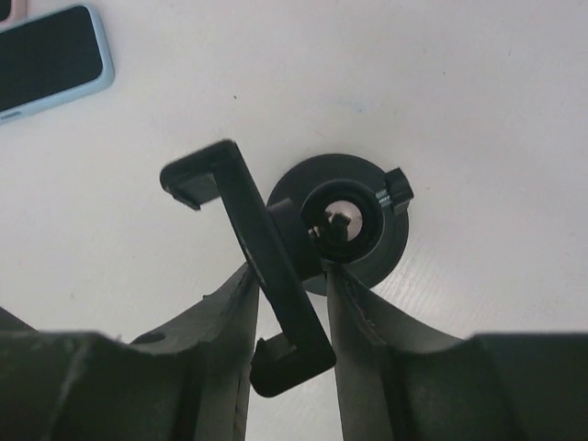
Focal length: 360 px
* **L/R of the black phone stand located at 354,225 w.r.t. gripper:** Right
